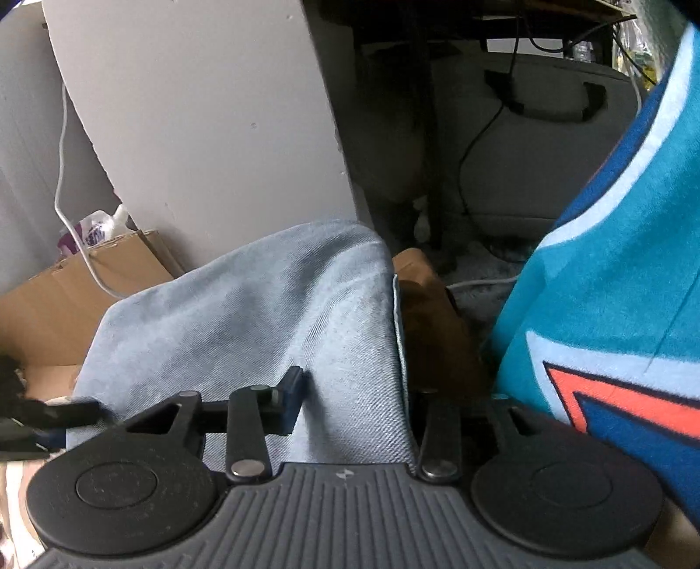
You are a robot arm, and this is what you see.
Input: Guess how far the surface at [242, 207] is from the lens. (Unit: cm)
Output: 29.9 cm
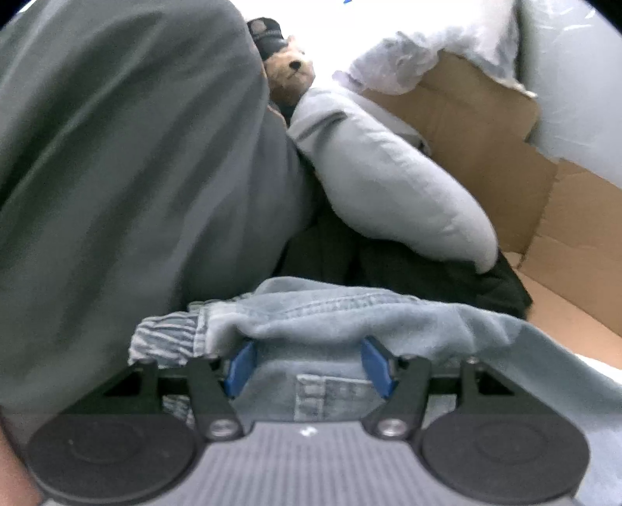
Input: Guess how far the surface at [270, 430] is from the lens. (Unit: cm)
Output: 5.9 cm
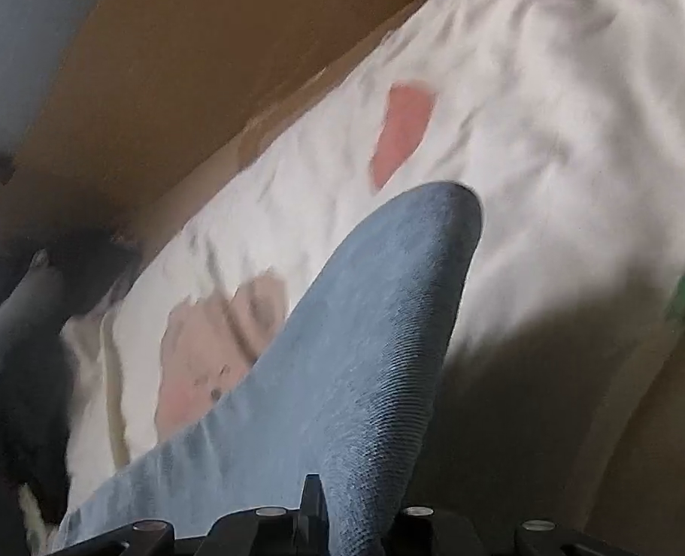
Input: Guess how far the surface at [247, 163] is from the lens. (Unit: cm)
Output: 56.8 cm
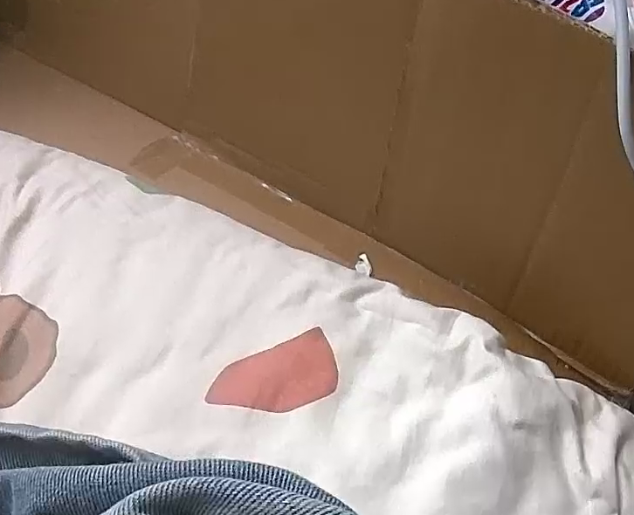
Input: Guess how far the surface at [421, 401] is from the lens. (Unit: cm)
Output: 37.7 cm
